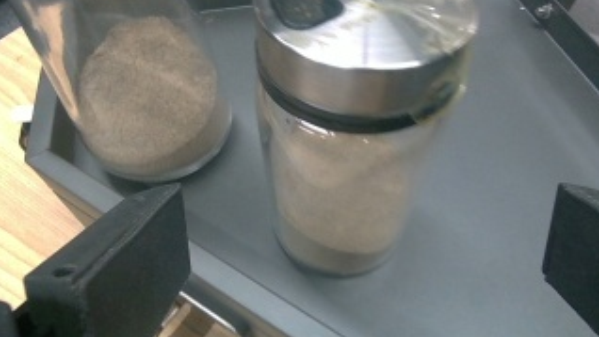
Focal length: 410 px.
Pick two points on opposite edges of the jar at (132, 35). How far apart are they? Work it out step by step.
Physical size: about 5.6 cm
Edges: (49, 79), (191, 5)
Size in the image = sqrt((191 - 49)^2 + (79 - 5)^2) = 160 px
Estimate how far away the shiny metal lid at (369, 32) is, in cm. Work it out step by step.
Physical size: about 4.6 cm
Edges: (259, 32), (473, 32)
Size in the image = 473 - 259 = 214 px
Distance = focal length * physical size / size in the image = 410 * 4.6 / 214 = 8.8 cm
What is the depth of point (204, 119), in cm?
16.7
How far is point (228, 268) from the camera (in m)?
0.14
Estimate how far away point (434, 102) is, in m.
0.09
